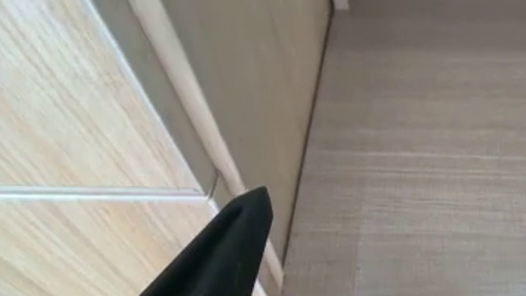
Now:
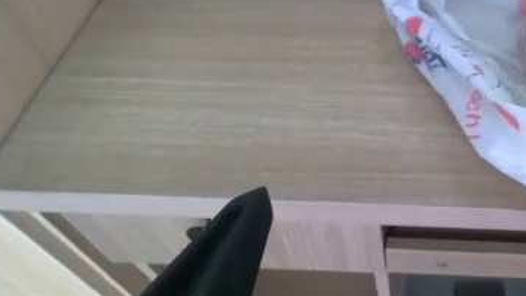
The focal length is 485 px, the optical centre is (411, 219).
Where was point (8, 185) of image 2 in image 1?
[312, 292]
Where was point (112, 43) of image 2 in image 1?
[364, 109]
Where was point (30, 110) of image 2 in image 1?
[303, 196]
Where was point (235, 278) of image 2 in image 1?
on the gripper
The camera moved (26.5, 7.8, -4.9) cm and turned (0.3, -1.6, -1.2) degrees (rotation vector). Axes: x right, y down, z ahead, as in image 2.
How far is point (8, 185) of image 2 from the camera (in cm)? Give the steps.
In image 1: (312, 292)
Lens distortion: too large to triangulate
Depth ≈ 38.5 cm
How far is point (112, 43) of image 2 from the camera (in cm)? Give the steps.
In image 1: (364, 109)
Lens distortion: small
Corrected for the turn = (364, 109) rotated by (-0.3, 1.6, 1.2) degrees = (380, 111)
Disparity in x = 380 - 112 = 268 px
Pixels from centre = 380 - 411 = -31 px
Depth = (focal length × move right - pixels from centre × move ahead) / disparity = (485 × 26.5 - (-31) × (-4.9)) / 268 = (12852.5 - 151.9) / 268 = 12700.6 / 268 = 47.4 cm
